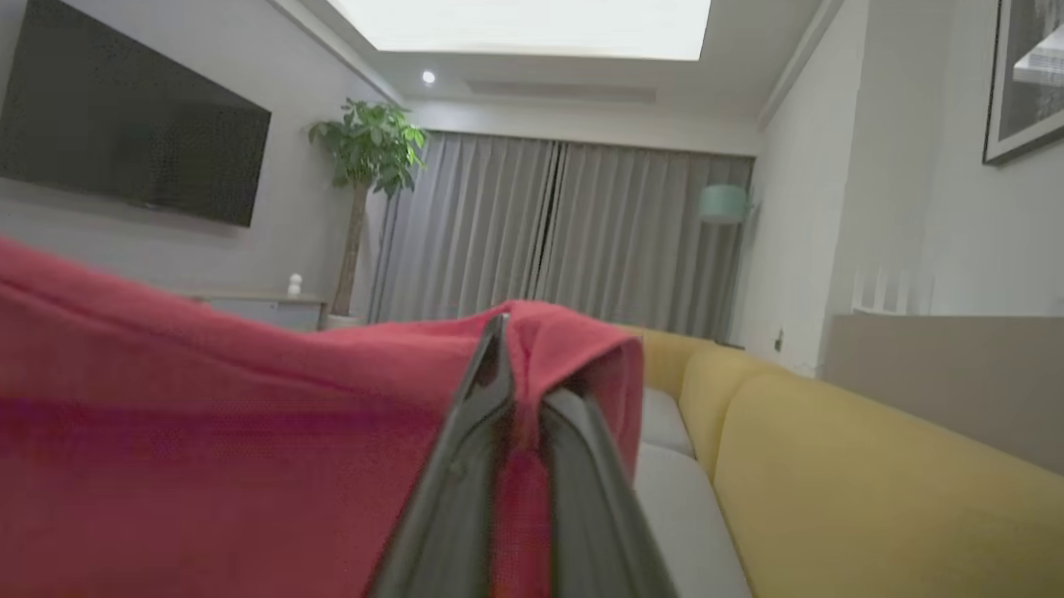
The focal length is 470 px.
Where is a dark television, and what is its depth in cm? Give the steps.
Pixel: (122, 129)
Opposite edges: (8, 80), (265, 135)
Span in the image = √((265 − 8)² + (135 − 80)²) = 263 px
Physical span ≈ 118.8 cm
Distance from the camera = focal length × physical span ÷ span in the image = 470 × 118.8 ÷ 263 = 212.3 cm
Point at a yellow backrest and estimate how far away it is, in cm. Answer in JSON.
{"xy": [880, 507], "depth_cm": 55.4}
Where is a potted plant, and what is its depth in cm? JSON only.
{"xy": [371, 142], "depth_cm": 333.6}
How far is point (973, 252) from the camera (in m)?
1.30
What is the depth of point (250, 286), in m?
2.96
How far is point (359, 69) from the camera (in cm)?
360.4
